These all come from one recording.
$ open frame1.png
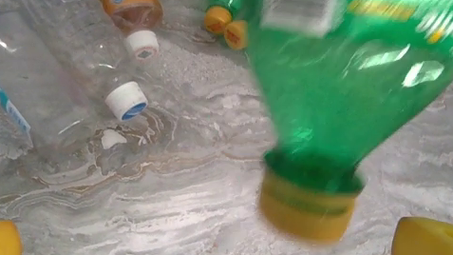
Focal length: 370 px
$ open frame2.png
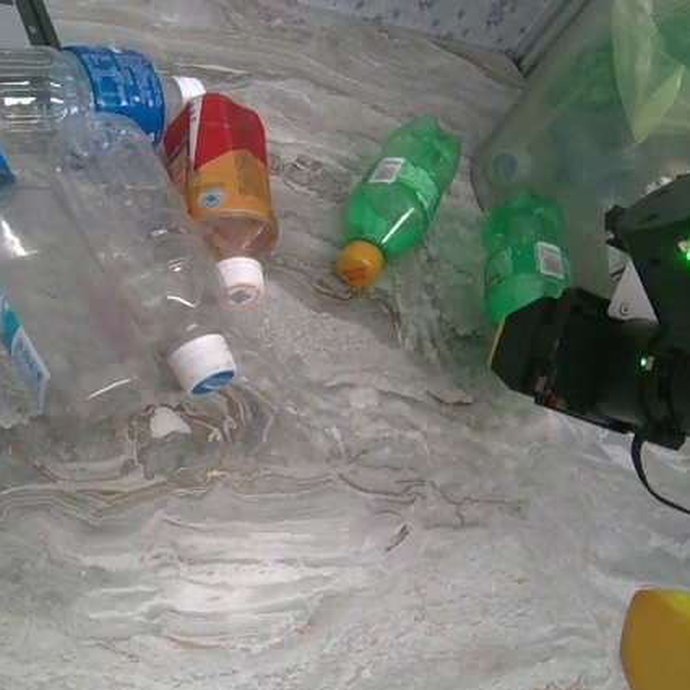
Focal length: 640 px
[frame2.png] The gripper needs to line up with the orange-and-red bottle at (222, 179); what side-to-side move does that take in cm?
Left by 4.5 centimeters.
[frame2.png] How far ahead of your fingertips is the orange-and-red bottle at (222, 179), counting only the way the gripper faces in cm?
31.7 centimeters.
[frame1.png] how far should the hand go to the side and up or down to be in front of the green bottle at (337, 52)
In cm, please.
Right by 3.1 centimeters; up by 4.4 centimeters.
